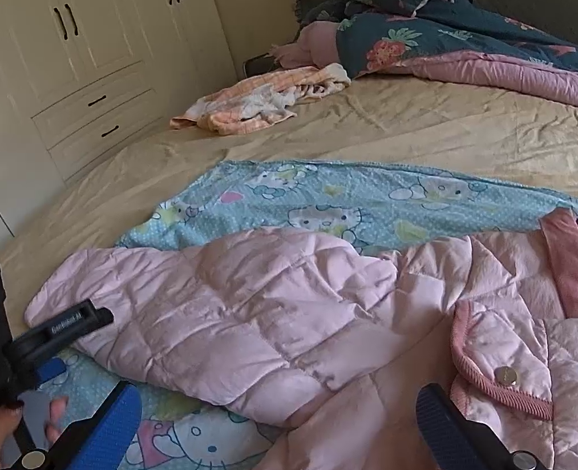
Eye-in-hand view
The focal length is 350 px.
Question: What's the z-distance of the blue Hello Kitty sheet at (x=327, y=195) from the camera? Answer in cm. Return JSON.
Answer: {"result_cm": 48.1}

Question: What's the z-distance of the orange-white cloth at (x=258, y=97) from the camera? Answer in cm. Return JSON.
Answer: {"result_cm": 89.5}

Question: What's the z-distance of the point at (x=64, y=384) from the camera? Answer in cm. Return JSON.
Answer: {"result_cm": 29.1}

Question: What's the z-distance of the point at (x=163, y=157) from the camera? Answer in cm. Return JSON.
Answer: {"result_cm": 80.6}

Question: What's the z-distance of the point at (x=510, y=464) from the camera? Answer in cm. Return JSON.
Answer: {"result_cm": 5.6}

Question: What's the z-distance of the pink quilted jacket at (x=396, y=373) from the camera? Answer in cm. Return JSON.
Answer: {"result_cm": 21.0}

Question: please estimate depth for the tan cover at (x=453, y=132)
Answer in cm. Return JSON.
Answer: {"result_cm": 60.0}

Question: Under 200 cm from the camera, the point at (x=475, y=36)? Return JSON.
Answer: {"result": true}

